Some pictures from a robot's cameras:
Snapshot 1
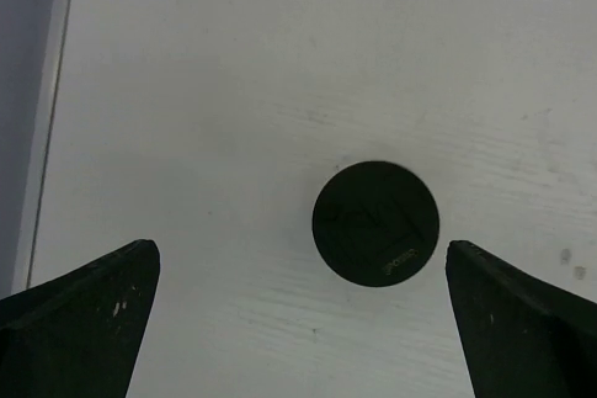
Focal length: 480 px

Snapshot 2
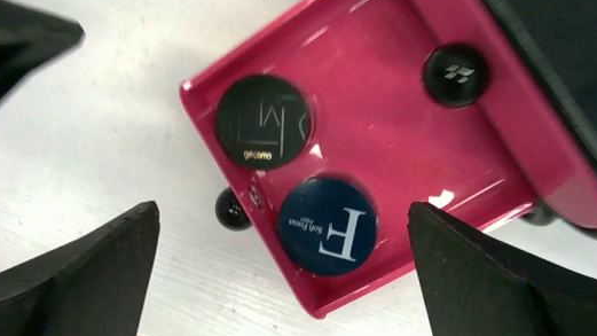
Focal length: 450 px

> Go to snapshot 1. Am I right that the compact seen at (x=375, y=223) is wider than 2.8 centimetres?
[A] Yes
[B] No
[A] Yes
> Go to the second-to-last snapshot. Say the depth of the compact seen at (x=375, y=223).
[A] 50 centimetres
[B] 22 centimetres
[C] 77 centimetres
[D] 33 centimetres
[B] 22 centimetres
